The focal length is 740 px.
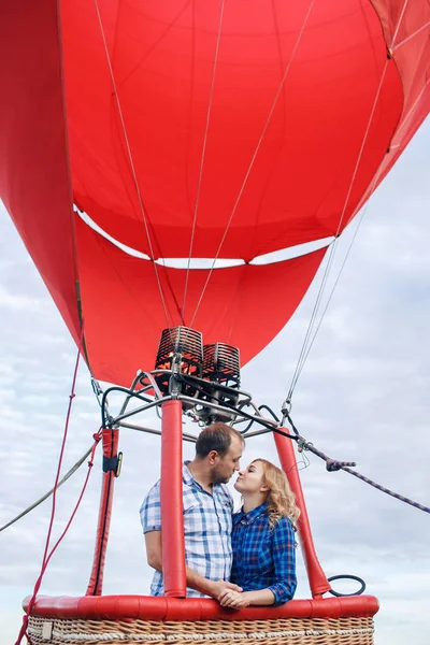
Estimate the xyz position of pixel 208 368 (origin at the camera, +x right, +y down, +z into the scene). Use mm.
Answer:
(-32, 210, 3408)

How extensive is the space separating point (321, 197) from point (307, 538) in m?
2.74

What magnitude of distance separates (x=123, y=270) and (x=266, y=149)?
123 centimetres

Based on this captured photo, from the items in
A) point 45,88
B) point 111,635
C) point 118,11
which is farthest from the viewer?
point 118,11

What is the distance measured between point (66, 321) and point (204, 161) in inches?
52.5

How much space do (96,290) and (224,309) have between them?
909mm

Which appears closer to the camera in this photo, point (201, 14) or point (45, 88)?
point (45, 88)

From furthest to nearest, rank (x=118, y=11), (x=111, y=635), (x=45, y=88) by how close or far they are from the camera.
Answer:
(x=118, y=11) → (x=45, y=88) → (x=111, y=635)

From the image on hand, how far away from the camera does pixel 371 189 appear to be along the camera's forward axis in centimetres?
502

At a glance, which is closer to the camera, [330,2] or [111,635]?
[111,635]

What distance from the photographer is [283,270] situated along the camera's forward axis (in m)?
5.43

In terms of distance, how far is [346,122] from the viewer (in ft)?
15.8

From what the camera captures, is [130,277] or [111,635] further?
[130,277]

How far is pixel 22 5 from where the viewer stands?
287 centimetres

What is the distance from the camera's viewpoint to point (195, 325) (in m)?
4.98

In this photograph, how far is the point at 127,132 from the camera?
14.9ft

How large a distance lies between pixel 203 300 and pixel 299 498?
7.86 ft

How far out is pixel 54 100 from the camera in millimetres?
2914

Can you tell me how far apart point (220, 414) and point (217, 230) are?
1.88 m

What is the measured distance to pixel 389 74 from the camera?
477 cm

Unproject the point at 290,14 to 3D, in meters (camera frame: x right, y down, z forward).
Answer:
(0.47, -1.93, 4.64)

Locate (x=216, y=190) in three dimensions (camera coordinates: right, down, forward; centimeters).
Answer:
(1, -84, 473)

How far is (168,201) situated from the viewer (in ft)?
15.5
